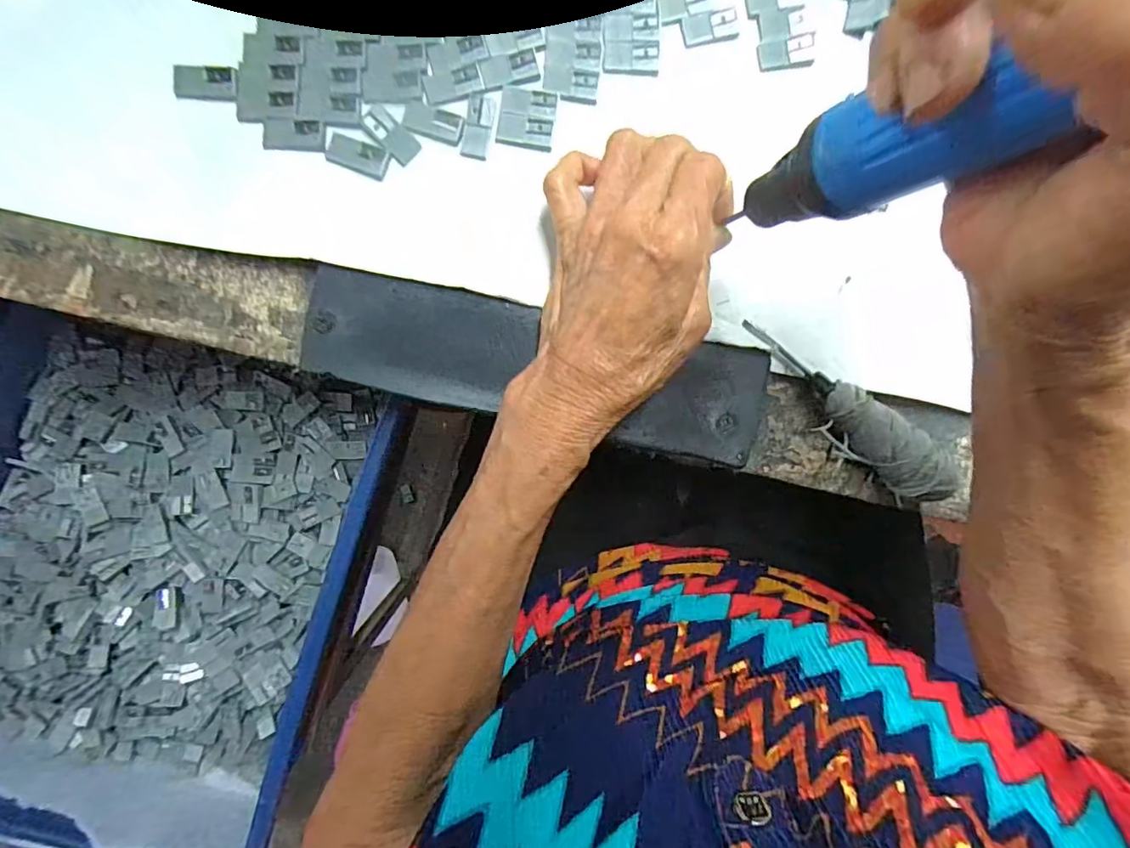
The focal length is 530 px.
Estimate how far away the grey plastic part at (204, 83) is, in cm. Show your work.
Opposite edges: (173, 82), (236, 84)
Physical size ≈ 2.9 cm
Apparent size = sqrt((236 - 173)^2 + (84 - 82)^2) = 63 px
Distance from the camera = focal length * physical size / apparent size = 530 * 2.9 / 63 = 24.4 cm
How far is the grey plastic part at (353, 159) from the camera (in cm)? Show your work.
Opposite edges: (327, 144), (388, 167)
Physical size ≈ 3.0 cm
Apparent size = sqrt((388 - 327)^2 + (167 - 144)^2) = 65 px
Distance from the camera = focal length * physical size / apparent size = 530 * 3.0 / 65 = 24.5 cm
